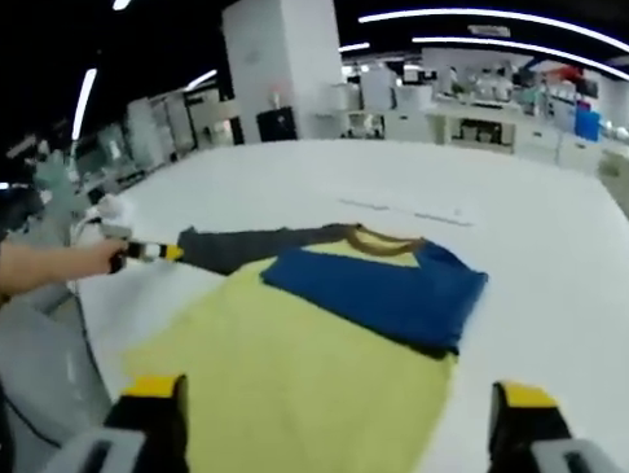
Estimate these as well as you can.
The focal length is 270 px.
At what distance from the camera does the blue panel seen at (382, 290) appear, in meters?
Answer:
Around 0.332 m.
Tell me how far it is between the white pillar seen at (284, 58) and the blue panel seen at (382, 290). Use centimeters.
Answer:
I'd say 309.8 cm.
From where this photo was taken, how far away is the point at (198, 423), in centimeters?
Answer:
Looks like 21.3 cm.
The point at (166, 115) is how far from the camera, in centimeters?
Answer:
Approximately 477.5 cm.
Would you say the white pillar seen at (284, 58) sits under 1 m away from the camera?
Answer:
no
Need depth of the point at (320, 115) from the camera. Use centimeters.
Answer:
That's 282.7 cm.
